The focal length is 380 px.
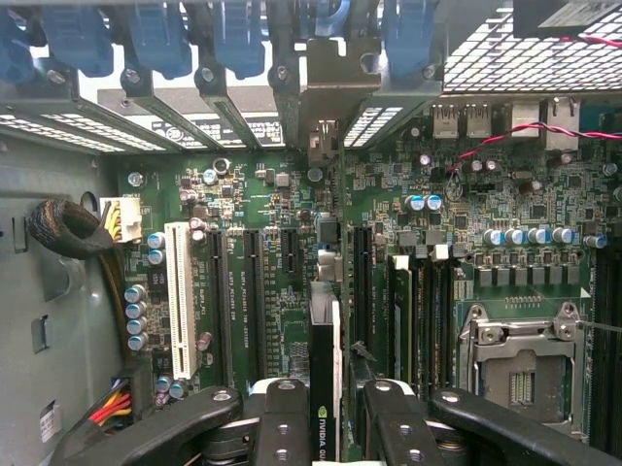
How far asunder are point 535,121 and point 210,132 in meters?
0.164

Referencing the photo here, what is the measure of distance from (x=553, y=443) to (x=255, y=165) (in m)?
0.178

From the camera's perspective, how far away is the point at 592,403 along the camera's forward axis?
0.756ft

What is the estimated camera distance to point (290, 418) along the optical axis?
0.293 ft

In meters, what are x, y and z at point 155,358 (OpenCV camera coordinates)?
(-0.089, 0.070, 0.218)

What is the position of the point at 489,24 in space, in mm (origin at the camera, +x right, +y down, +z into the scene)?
(51, -61, 108)

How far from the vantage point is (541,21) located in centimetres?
8.1

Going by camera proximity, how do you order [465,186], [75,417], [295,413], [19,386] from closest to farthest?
1. [295,413]
2. [19,386]
3. [75,417]
4. [465,186]

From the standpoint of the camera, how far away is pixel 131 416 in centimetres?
19.9

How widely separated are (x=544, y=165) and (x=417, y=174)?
0.244ft

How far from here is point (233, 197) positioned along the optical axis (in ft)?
0.705

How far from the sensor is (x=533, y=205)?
219mm

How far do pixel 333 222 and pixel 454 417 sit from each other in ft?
0.287

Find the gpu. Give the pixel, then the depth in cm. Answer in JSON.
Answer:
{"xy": [326, 359], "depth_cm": 14.3}

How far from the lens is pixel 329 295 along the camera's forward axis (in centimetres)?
15.3

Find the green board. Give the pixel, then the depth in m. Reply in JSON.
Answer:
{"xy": [253, 290], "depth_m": 0.219}

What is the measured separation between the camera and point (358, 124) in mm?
146

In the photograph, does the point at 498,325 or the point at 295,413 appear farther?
the point at 498,325

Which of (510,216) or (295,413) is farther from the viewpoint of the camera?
(510,216)
